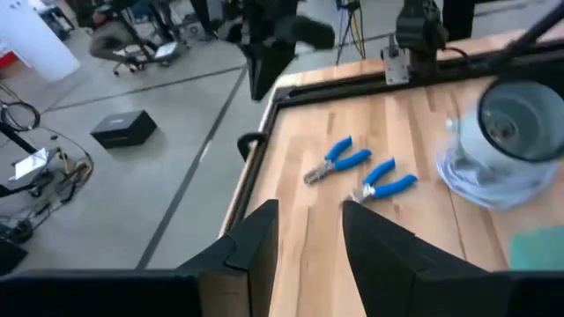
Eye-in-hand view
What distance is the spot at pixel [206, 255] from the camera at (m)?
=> ~0.07 meters
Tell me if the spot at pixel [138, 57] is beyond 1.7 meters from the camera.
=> yes
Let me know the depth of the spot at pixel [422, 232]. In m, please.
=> ~0.42 meters
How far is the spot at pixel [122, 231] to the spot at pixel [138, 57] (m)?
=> ~3.10 meters
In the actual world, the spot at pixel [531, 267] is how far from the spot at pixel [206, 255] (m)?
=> ~0.44 meters
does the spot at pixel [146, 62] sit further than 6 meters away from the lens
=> no
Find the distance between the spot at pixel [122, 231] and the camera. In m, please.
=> ~1.93 meters
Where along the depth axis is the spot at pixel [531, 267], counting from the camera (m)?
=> ~0.35 meters
